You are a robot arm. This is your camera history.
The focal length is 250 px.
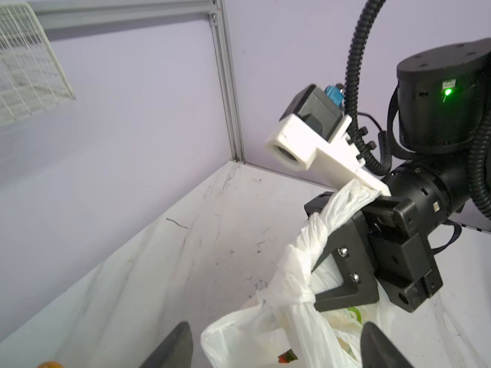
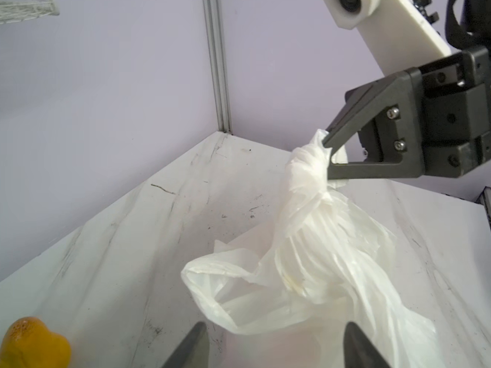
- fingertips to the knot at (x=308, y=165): 9 centimetres
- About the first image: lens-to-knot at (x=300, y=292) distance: 13 centimetres
